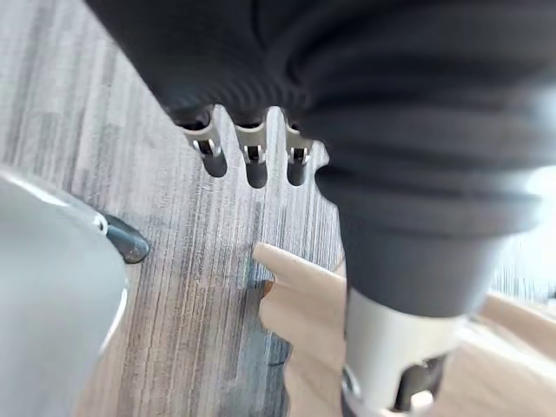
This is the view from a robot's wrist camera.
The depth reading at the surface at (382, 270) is 0.065 m.
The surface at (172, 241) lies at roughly 0.531 m from the camera.
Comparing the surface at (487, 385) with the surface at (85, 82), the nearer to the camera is the surface at (487, 385).
